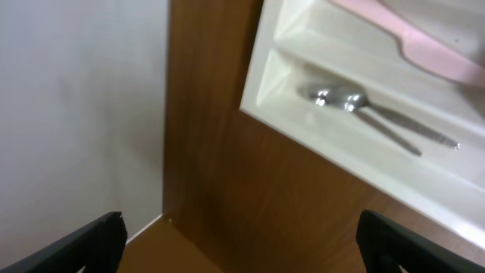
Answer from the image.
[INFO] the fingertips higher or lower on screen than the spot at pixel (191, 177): lower
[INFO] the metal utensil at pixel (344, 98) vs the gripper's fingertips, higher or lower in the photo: higher
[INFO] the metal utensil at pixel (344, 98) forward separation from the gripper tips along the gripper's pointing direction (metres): 0.207
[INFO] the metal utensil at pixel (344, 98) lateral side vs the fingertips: right
